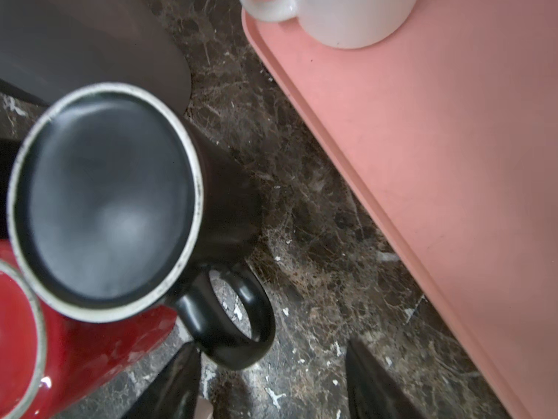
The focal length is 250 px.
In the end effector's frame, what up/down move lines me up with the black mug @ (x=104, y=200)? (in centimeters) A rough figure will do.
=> 5 cm up
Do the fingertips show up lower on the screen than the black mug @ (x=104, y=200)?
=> yes
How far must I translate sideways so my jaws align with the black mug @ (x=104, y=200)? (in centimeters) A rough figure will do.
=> 6 cm to the left
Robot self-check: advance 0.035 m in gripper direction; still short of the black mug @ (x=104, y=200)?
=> no
